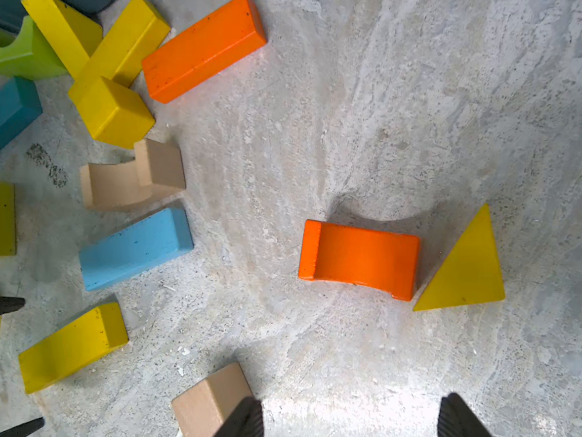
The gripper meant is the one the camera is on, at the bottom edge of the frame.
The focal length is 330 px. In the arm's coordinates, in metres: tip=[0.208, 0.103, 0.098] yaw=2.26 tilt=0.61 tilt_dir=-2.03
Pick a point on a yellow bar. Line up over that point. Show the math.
Yellow bar: at (92, 336)
Going straight down, the gripper lands at: (389, 336)
Gap right in the image ≈ -0.204 m
Gap up in the image ≈ -0.010 m
Image right, in the arm's axes = (cos(yaw), sin(yaw)) = (cos(2.26), sin(2.26)) = (-0.636, 0.772)
Image up, in the arm's axes = (-sin(yaw), cos(yaw)) = (-0.772, -0.636)
Move = gap right * image right + gap up * image up = -0.204 * (-0.636, 0.772) + (-0.010) * (-0.772, -0.636) = (0.137, -0.151) m
Target = tip + move = (0.208, 0.103) + (0.137, -0.151) = (0.345, -0.048) m
Length of the move = sqrt(0.137^2 + (-0.151)^2) = 0.204 m
Lined up to begin with (within 0.02 m)? 0.204 >= 0.02, so no
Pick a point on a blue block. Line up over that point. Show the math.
Blue block: at (3, 118)
Going straight down, the gripper lands at: (389, 336)
Gap right in the image ≈ -0.315 m
Gap up in the image ≈ 0.147 m
Image right, in the arm's axes = (cos(yaw), sin(yaw)) = (cos(2.26), sin(2.26)) = (-0.636, 0.772)
Image up, in the arm's axes = (-sin(yaw), cos(yaw)) = (-0.772, -0.636)
Move = gap right * image right + gap up * image up = -0.315 * (-0.636, 0.772) + 0.147 * (-0.772, -0.636) = (0.087, -0.337) m
Target = tip + move = (0.208, 0.103) + (0.087, -0.337) = (0.295, -0.234) m
Length of the move = sqrt(0.087^2 + (-0.337)^2) = 0.348 m
Lined up to begin with (within 0.02 m)? 0.348 >= 0.02, so no
